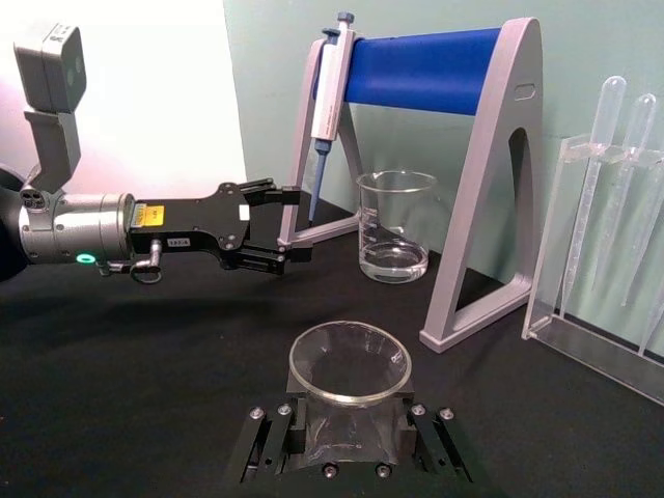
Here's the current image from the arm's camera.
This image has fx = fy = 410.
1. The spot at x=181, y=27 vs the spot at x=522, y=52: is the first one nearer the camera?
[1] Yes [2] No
2
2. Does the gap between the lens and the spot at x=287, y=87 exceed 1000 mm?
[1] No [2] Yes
1
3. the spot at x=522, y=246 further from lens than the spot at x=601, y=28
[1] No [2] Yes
2
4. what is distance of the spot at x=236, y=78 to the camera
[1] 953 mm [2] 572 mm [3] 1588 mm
1
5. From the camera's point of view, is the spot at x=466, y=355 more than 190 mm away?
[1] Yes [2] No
1
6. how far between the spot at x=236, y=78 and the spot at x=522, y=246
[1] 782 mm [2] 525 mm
1
